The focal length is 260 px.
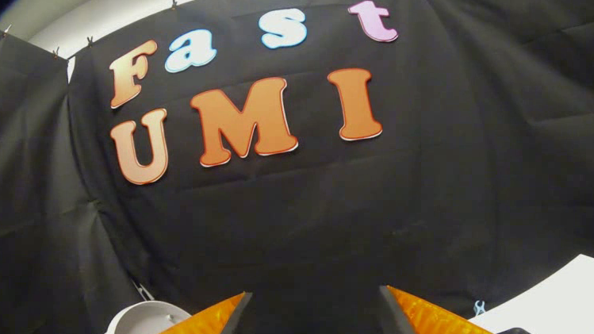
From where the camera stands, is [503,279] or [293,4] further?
[293,4]

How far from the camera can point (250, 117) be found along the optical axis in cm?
102.8

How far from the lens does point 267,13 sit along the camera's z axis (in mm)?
1104

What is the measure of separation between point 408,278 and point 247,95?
1147 millimetres

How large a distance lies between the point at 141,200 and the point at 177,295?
1.970ft

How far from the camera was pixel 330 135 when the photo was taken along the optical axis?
3.404 ft

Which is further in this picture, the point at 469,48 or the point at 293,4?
the point at 293,4

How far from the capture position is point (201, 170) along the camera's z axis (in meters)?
1.023

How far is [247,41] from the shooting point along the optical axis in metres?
1.077

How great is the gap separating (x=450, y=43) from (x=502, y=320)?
1.334m

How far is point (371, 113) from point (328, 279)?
0.841 m

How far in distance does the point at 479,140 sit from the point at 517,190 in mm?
313

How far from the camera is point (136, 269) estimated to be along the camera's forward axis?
107.3 cm

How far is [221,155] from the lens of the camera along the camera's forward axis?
1015 millimetres

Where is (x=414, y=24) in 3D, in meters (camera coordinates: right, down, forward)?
(0.593, -0.892, 1.077)

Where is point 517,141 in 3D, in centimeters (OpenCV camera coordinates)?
(96.9, -16.4, 84.4)

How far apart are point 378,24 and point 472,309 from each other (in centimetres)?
173.2

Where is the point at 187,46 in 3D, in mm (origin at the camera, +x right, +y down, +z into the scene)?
(-541, -690, 1069)

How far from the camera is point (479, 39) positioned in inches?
34.81

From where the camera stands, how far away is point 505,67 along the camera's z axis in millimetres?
833
